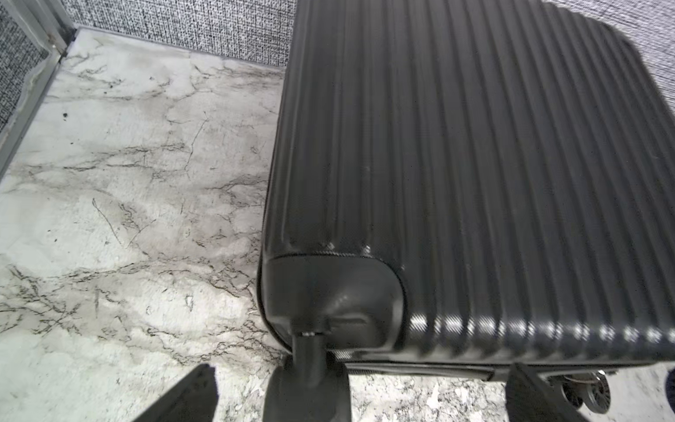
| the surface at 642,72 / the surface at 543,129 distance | 7in. |
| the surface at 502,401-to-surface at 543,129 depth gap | 5in. |
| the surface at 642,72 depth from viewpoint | 11in. |
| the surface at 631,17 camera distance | 17in. |
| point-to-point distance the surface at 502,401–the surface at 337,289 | 3in. |
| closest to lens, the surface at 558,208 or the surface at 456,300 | The surface at 456,300. |
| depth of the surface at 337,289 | 6in. |
